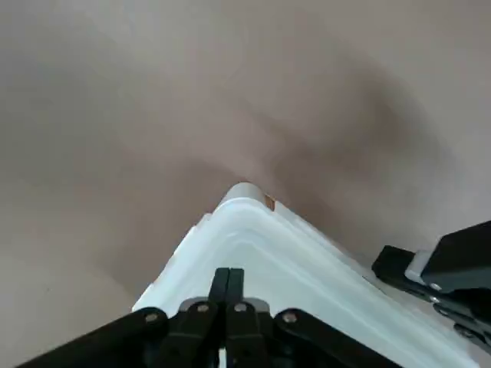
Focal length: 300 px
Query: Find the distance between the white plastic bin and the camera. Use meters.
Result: About 0.156 metres
